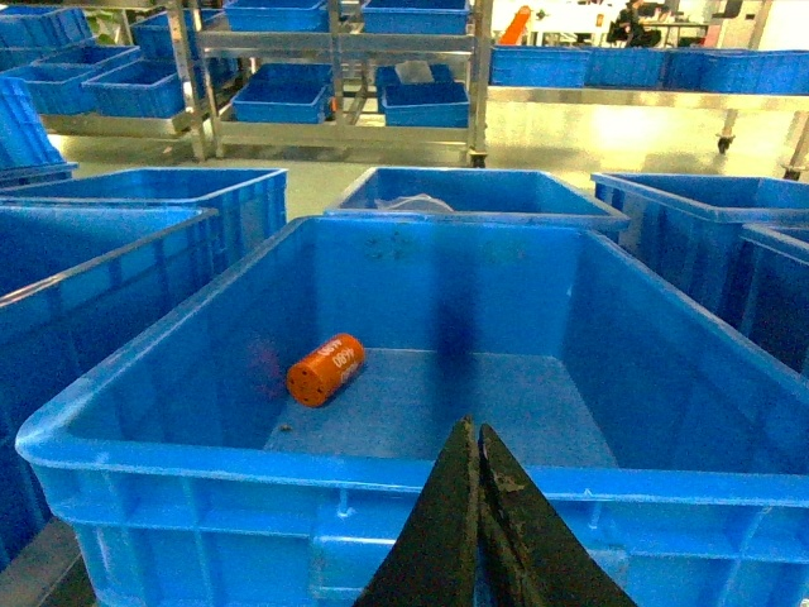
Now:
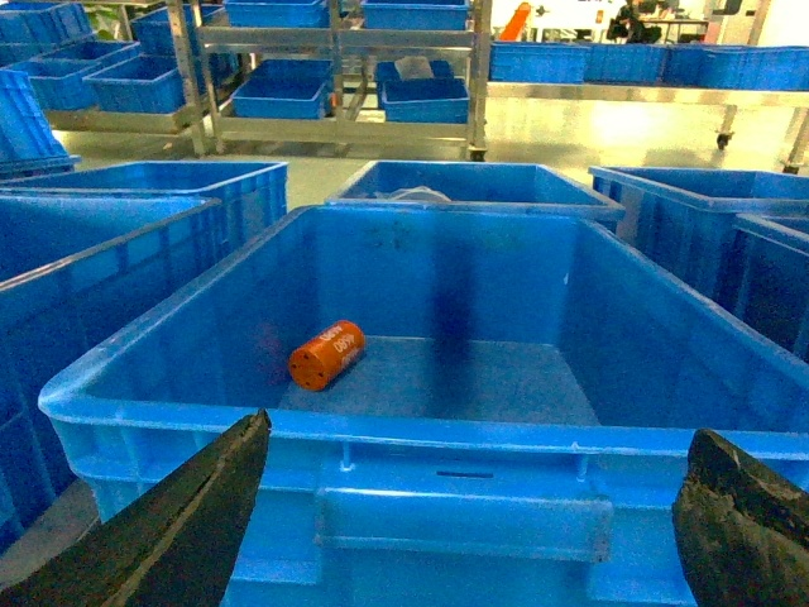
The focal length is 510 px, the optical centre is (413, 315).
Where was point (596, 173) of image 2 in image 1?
[598, 180]
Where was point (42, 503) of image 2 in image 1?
[31, 528]
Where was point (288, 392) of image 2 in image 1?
[286, 408]
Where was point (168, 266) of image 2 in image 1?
[163, 279]
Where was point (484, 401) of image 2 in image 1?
[487, 418]
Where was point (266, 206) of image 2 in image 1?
[264, 214]
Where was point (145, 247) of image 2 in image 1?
[140, 261]
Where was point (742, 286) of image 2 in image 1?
[749, 300]
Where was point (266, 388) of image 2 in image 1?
[262, 405]
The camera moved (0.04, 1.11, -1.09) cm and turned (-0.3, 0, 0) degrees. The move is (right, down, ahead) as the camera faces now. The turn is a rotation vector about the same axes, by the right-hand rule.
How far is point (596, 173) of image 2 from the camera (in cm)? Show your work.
In image 1: (598, 180)
Lens distortion: small
Corrected for the turn = (598, 180) rotated by (0.3, 0, 0) degrees = (598, 177)
Parallax in y = 177 − 173 = 4 px, too small to triangulate
Depth ≈ 96.0 cm
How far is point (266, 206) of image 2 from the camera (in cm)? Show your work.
In image 1: (264, 214)
Lens distortion: small
Corrected for the turn = (264, 214) rotated by (0.3, 0, 0) degrees = (264, 211)
Parallax in y = 211 − 206 = 5 px, too small to triangulate
Depth ≈ 89.9 cm
